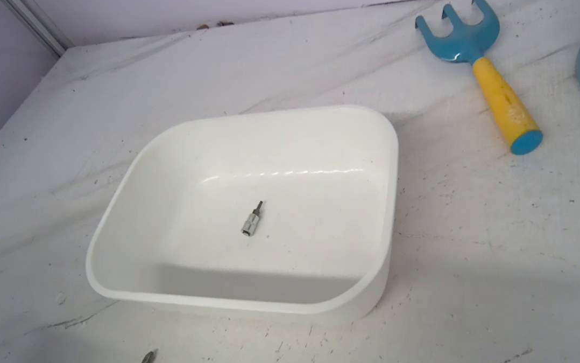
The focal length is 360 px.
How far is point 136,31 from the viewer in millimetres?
696

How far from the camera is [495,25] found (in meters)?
0.356

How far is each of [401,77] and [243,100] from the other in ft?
0.635

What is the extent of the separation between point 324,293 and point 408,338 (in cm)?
7.2

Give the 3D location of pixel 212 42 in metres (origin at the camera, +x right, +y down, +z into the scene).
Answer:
(-0.111, -0.191, 0.589)

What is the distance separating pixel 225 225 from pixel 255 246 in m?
0.044

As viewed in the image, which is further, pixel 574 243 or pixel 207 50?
pixel 207 50

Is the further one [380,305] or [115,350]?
[115,350]

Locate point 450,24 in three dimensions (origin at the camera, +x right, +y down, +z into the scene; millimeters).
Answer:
(183, -164, 410)

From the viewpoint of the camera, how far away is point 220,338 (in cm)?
29.3

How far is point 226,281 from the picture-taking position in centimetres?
32.0

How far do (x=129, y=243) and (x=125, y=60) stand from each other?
1.366 ft

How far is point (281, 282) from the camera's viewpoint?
299 mm

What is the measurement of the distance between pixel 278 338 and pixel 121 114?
0.415m

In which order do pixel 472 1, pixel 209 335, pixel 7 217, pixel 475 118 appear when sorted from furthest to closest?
1. pixel 7 217
2. pixel 472 1
3. pixel 475 118
4. pixel 209 335

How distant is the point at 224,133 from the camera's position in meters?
0.361

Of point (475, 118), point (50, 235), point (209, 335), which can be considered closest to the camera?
point (209, 335)

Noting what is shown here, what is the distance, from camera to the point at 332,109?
0.999 feet

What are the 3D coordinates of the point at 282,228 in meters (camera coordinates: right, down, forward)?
(-0.005, 0.041, 0.331)

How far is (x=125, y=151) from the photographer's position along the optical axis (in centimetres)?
50.4

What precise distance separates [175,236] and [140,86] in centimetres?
30.1

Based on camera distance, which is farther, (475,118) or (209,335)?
(475,118)

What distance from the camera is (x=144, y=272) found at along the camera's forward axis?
345mm
